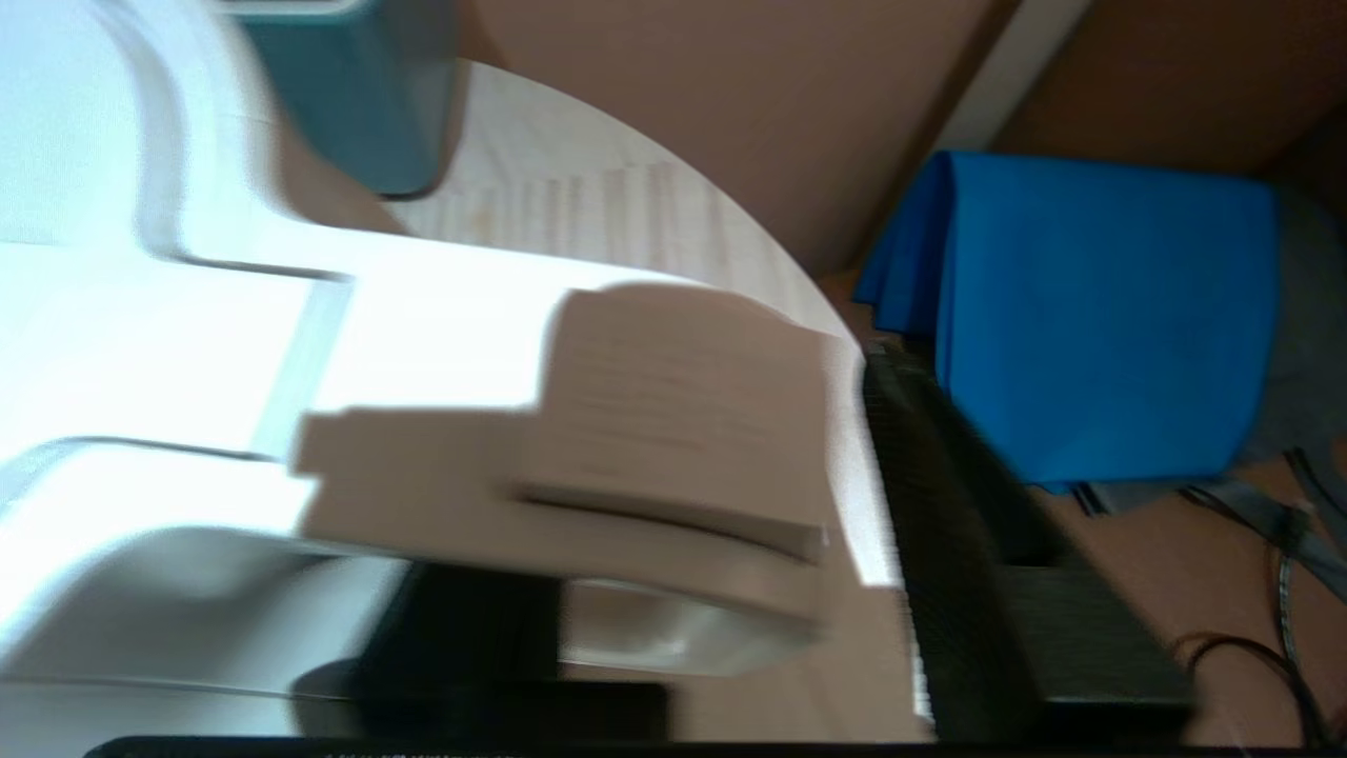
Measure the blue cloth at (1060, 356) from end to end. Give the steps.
Actual size ≈ 24.8 cm
Edges: (1048, 484), (1079, 162)
Size in the image = √((1079 - 1048)² + (484 - 162)²) = 323 px
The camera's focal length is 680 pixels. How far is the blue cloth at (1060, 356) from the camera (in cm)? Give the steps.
Distance = focal length × actual size / size in the image = 680 × 24.8 / 323 = 52.2 cm
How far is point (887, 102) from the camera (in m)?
0.513
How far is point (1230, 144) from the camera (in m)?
0.533
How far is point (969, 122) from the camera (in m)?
0.524
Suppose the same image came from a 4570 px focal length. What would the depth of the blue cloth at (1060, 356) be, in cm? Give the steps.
Distance = focal length × actual size / size in the image = 4570 × 24.8 / 323 = 350.9 cm
